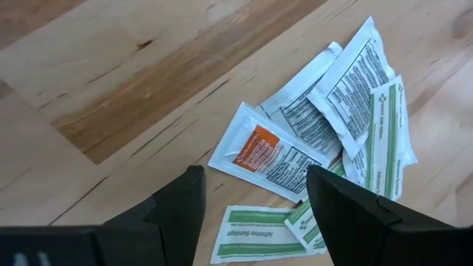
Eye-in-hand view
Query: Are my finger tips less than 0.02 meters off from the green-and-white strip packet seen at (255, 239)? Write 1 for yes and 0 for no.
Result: 0
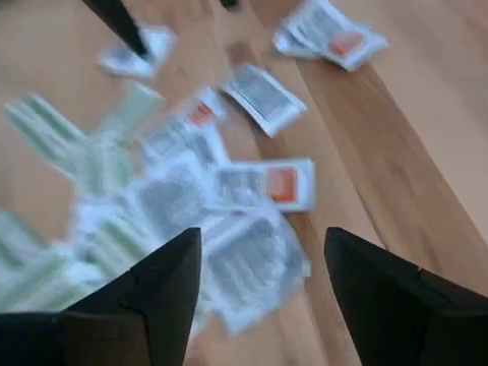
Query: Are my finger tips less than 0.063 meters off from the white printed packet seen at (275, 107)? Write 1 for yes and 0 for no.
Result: 0
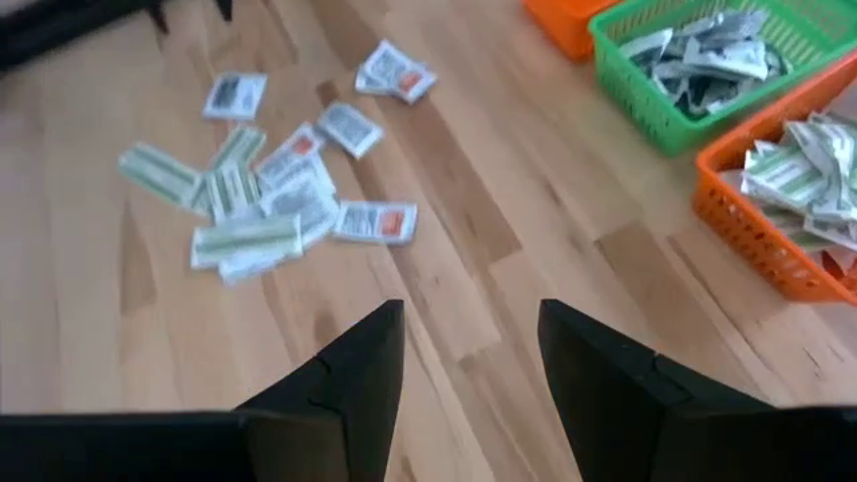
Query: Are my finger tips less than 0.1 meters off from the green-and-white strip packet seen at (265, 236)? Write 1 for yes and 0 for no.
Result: 0
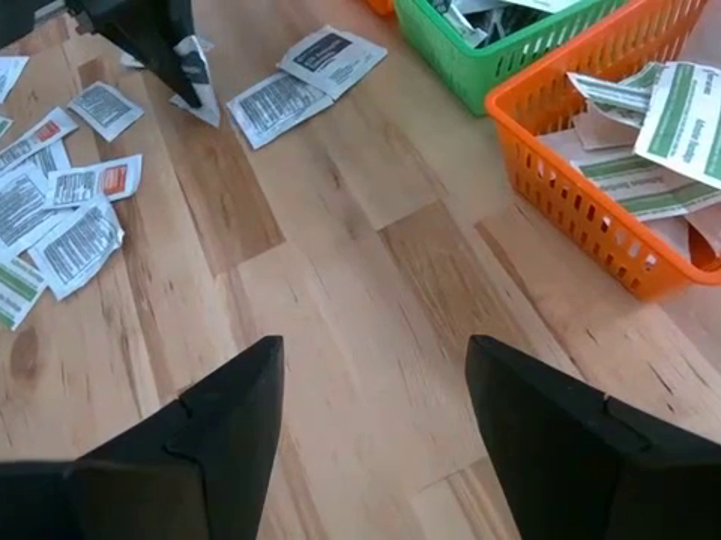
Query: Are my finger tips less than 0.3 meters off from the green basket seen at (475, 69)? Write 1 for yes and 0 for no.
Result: 1
